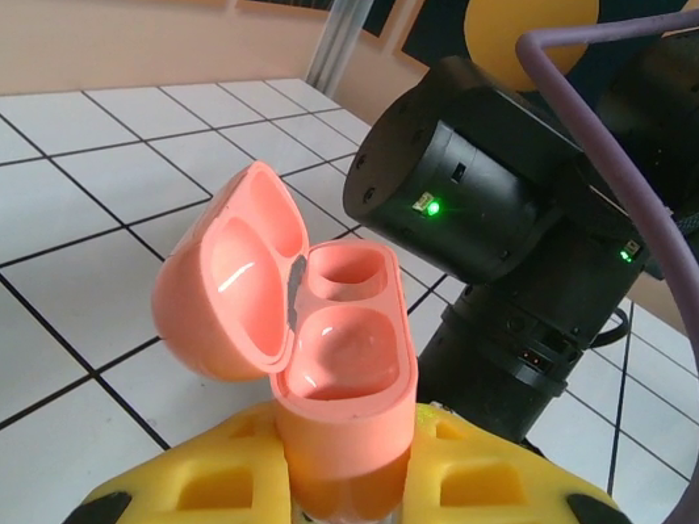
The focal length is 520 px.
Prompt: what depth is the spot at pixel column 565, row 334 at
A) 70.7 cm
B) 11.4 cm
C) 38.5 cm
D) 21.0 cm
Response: D

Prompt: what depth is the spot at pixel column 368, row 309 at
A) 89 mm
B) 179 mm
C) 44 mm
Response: A

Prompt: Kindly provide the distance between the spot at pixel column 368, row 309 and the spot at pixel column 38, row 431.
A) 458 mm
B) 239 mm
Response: B

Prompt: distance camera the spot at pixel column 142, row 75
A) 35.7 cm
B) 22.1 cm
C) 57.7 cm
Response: C

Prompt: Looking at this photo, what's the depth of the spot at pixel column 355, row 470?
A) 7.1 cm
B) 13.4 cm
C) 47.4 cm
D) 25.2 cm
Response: A

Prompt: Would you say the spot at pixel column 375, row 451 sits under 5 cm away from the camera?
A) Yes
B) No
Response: B

